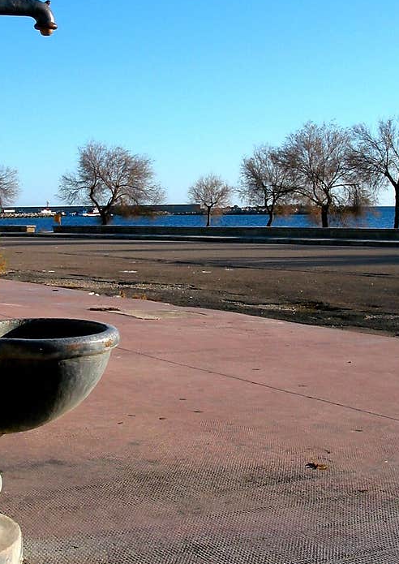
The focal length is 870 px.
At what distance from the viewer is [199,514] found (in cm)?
376

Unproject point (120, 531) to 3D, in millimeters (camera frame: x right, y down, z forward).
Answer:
(-324, 1019, 3540)

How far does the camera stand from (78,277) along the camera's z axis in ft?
60.5

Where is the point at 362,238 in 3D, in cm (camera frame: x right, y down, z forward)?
(781, -207, 4235)

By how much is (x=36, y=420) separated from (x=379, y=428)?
9.69 ft

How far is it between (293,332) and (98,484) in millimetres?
5772

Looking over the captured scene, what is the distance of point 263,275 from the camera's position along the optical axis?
19.6 meters

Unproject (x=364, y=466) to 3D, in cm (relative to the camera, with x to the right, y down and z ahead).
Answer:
(84, 94, 450)

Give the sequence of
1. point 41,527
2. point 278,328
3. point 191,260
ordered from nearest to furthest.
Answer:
point 41,527
point 278,328
point 191,260

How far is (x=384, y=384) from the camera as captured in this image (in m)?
6.71

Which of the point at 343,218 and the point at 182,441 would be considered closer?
the point at 182,441

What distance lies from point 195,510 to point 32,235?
51.0m

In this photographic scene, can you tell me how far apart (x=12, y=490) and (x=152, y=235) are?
45.0 m

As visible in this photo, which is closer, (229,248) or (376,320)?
(376,320)

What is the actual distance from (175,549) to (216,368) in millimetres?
3831

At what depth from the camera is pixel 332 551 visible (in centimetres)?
339

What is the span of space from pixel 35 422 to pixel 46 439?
2080mm

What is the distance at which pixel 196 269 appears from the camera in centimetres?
2115

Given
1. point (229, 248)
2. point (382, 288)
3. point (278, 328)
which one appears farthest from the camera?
point (229, 248)

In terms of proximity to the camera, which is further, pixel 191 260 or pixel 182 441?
pixel 191 260

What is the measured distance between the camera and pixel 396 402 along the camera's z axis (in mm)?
6041

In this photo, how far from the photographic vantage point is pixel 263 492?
4.07 metres

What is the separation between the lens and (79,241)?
1698 inches
